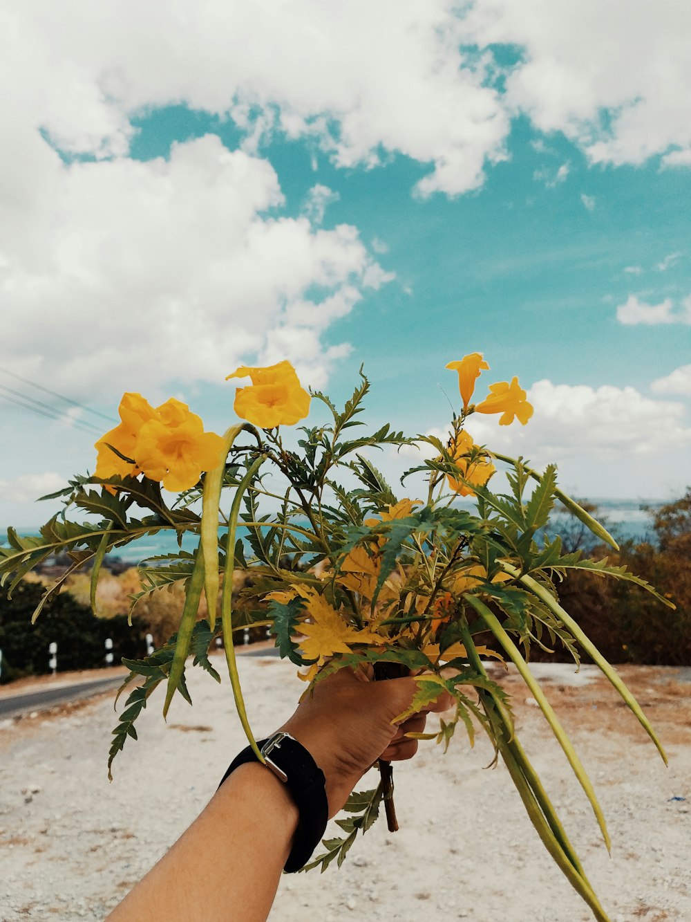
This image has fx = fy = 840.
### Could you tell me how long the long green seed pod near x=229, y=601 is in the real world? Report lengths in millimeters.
151

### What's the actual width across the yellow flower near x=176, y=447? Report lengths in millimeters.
48

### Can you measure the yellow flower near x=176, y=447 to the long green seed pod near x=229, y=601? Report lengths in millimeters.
97

